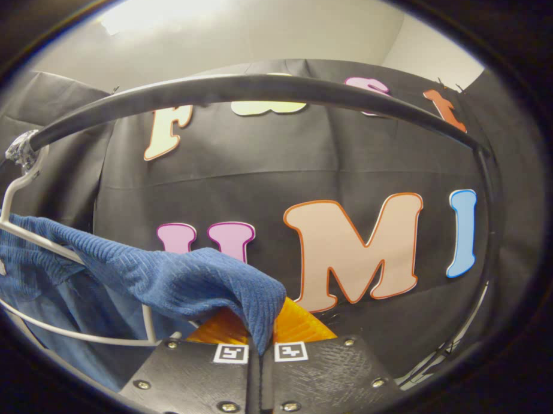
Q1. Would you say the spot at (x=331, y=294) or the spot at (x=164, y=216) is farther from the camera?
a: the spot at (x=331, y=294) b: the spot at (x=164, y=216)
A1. b

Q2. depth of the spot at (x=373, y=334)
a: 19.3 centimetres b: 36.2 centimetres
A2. b

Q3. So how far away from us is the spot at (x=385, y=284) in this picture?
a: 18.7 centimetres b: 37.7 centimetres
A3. b

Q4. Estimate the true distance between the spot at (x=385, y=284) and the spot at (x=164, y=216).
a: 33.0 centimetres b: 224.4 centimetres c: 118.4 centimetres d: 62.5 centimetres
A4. d

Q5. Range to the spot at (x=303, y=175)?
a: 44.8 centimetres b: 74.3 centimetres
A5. a

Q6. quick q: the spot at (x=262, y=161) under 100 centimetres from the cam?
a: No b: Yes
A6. b

